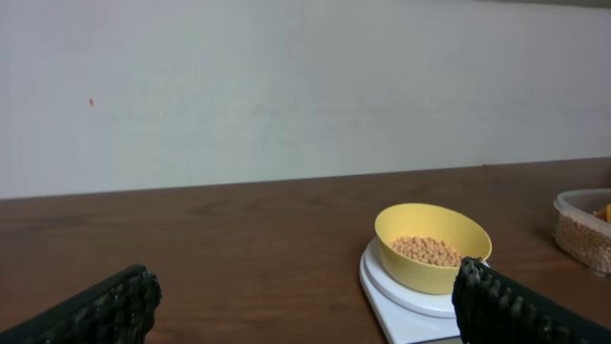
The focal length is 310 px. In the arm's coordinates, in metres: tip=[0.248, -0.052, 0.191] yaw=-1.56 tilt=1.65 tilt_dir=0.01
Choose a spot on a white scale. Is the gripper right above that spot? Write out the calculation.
White scale: pixel (416, 316)
Where the gripper would land: below the image
Error right in the image ≈ 0.116 m
Error up in the image ≈ 0.155 m
Image right, in the arm's axes = (cos(yaw), sin(yaw)) = (cos(-1.56), sin(-1.56)) = (0.011, -1.000)
Image up, in the arm's axes = (-sin(yaw), cos(yaw)) = (1.000, 0.011)
Move = error right × image right + error up × image up = 0.116 × (0.011, -1.000) + 0.155 × (1.000, 0.011) = (0.156, -0.114) m
Target = tip + move = (0.248, -0.052) + (0.156, -0.114) = (0.404, -0.166) m
Length of the move = √(0.156² + (-0.114)²) = 0.193 m
Lined up (within 0.02 m)? 0.193 ≥ 0.02, so no
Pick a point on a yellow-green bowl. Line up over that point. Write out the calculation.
Yellow-green bowl: pixel (410, 219)
Where the gripper would land: below the image
Error right in the image ≈ 0.136 m
Error up in the image ≈ 0.265 m
Image right, in the arm's axes = (cos(yaw), sin(yaw)) = (cos(-1.56), sin(-1.56)) = (0.011, -1.000)
Image up, in the arm's axes = (-sin(yaw), cos(yaw)) = (1.000, 0.011)
Move = error right × image right + error up × image up = 0.136 × (0.011, -1.000) + 0.265 × (1.000, 0.011) = (0.266, -0.133) m
Target = tip + move = (0.248, -0.052) + (0.266, -0.133) = (0.514, -0.185) m
Length of the move = √(0.266² + (-0.133)²) = 0.297 m
Lined up already (within 0.02 m)? 0.297 ≥ 0.02, so no
